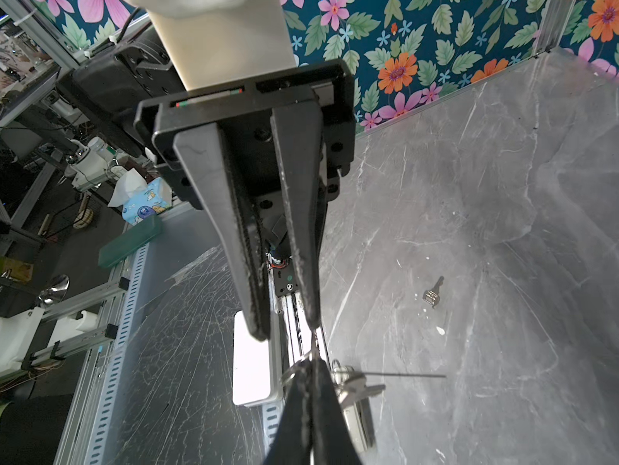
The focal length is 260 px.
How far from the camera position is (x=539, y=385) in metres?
0.35

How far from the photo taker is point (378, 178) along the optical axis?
611 millimetres

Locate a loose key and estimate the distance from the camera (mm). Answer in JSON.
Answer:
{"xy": [432, 293], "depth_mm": 450}

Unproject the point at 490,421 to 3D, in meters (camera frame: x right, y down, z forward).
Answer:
(0.239, 0.233, 0.350)

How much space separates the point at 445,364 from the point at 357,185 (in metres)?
0.38

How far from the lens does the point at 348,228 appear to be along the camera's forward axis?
571mm

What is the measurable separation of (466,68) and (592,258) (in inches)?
21.22

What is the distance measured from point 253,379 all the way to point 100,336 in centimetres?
47.1

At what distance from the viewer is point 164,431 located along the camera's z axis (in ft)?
1.61

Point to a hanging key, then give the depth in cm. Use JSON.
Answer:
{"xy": [357, 388], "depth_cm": 41.1}

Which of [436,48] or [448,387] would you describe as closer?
[448,387]

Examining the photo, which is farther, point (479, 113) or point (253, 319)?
point (479, 113)

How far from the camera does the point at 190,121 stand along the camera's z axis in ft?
0.37

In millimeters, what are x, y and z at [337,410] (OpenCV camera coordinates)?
(8, 45, 72)

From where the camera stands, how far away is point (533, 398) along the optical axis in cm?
34.5

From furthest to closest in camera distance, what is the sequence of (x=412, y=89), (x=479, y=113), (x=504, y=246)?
1. (x=412, y=89)
2. (x=479, y=113)
3. (x=504, y=246)

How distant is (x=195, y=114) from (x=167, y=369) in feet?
1.94

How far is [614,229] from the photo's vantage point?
0.40 m

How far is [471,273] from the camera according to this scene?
44.3 centimetres
